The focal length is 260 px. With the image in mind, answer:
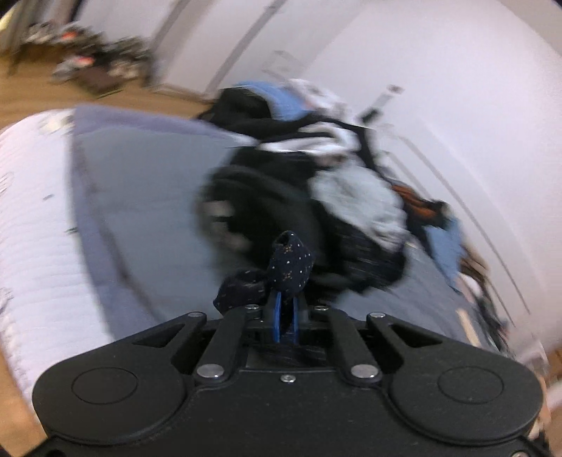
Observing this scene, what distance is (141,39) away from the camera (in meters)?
1.15

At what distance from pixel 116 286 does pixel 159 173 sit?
153 mm

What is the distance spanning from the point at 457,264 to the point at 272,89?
3.726 ft

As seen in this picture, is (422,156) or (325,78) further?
(325,78)

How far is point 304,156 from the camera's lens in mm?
401

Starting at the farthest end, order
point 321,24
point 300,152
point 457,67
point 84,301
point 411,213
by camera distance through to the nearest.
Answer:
point 321,24, point 457,67, point 411,213, point 300,152, point 84,301

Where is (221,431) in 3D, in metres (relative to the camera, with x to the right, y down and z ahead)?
(-0.013, 0.040, 0.040)

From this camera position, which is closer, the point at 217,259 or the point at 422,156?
the point at 217,259

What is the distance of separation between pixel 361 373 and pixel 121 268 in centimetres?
22.6

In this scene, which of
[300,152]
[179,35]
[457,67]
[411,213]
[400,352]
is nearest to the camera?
[400,352]

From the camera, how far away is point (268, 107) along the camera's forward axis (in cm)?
84.0

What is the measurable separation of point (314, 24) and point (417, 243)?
6.184ft

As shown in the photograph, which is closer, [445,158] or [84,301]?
[84,301]

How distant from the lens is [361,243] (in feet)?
1.13

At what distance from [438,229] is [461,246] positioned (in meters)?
0.20

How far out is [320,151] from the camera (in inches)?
16.76

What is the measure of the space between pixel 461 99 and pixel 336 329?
215.5 cm

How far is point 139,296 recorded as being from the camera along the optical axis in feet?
0.65

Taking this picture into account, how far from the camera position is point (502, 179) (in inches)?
55.24

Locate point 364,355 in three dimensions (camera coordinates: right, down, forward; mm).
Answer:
(21, 35, 66)

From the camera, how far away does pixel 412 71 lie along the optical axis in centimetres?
162.4

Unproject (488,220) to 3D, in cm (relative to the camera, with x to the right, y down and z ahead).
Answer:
(142.6, -7.8, 146.7)

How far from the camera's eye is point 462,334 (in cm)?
71.0
